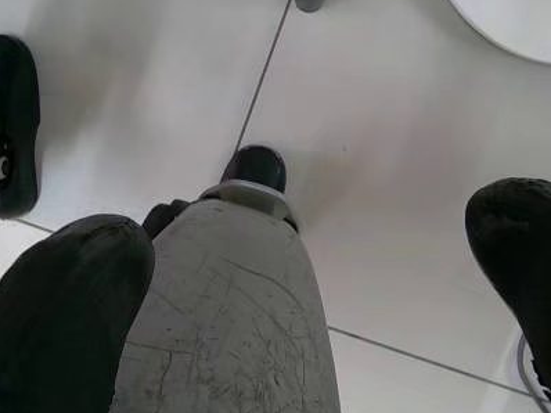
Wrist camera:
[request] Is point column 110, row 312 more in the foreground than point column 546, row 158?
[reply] yep
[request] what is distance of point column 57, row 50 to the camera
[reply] Point column 57, row 50 sits about 22.7 inches away.
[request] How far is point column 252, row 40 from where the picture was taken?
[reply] About 22.8 inches.
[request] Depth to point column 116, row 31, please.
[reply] Its depth is about 22.7 inches.
